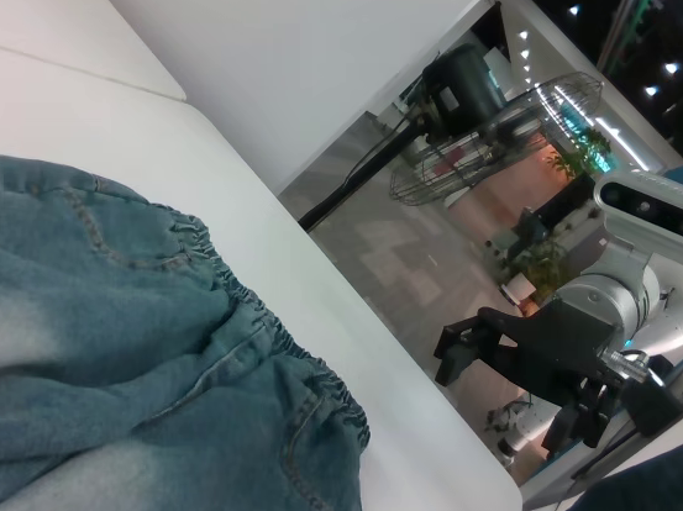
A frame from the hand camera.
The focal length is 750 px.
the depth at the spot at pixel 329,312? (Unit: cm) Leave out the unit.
74.0
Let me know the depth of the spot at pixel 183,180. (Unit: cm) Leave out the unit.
68.7
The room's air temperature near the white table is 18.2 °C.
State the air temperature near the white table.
The air temperature near the white table is 18.2 °C.
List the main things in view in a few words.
Denim garment, white table, robot arm, fan, plants
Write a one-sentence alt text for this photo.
A tilted view of blue denim clothing on a white table, with a robot arm and a fan beyond the table's edge.
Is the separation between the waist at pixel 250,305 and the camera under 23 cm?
No
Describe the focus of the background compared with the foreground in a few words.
Background slightly soft, foreground clearer
